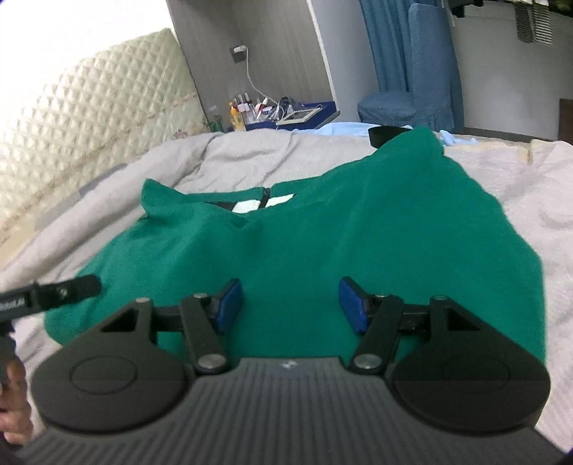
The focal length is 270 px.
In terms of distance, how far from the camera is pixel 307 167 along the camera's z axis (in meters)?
0.450

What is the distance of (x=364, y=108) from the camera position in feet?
4.612

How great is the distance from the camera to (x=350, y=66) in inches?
50.24

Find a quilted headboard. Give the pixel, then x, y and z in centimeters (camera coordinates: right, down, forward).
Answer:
(89, 118), at (-68.8, -36.4, 64.6)

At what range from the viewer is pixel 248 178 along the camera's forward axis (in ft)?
1.599

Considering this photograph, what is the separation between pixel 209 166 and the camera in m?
0.586

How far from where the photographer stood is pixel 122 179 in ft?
1.728

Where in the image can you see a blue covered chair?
(411, 96)

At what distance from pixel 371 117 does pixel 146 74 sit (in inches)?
47.45

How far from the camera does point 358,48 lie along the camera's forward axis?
1357mm

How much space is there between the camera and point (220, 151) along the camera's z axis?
596mm

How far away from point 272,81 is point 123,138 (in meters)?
0.816

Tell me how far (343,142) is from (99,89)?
2.782ft

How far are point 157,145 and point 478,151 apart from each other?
101.6cm

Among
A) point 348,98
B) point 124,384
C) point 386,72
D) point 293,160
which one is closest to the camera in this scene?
point 124,384

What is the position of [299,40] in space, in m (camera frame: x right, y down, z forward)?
(0.044, -0.870, 1.014)

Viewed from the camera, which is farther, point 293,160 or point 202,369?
point 293,160

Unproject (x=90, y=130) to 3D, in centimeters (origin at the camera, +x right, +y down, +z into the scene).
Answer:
(-68.8, -32.4, 66.1)
